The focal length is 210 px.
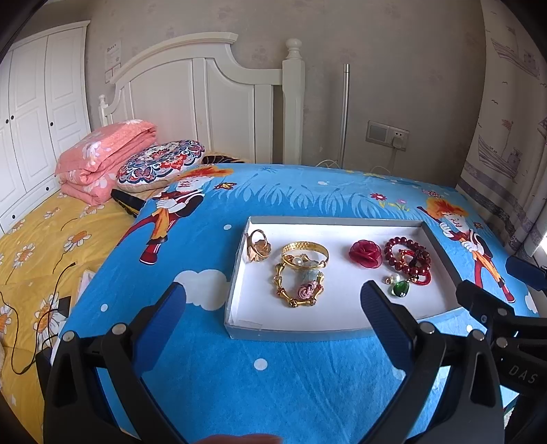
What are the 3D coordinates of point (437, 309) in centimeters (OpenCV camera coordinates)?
(21.1, 11.2, 19.6)

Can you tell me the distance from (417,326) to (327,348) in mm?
145

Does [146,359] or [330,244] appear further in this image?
[330,244]

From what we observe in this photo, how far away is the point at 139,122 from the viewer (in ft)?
2.948

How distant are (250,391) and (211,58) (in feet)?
3.524

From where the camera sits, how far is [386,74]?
0.578 metres

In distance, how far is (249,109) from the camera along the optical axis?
809 mm

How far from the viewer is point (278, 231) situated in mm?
306

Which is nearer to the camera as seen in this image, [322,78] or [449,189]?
[449,189]

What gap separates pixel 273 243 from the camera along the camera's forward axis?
295 millimetres

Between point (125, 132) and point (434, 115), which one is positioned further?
point (125, 132)

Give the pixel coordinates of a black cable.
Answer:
(50, 308)

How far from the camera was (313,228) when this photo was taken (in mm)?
307

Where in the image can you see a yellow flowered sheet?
(39, 246)

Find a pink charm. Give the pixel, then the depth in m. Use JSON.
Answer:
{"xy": [300, 290], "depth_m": 0.221}

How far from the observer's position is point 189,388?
142 mm

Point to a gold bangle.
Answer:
(305, 254)

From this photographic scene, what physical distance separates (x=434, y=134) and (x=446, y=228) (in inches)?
21.66

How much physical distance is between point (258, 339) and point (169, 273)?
0.152 metres

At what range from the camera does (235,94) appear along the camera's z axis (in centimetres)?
78.6

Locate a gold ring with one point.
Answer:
[256,246]

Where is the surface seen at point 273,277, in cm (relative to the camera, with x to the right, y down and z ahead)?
(0.0, 6.7, 25.4)

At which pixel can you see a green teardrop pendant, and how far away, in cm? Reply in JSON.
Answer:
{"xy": [399, 289], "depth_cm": 21.9}
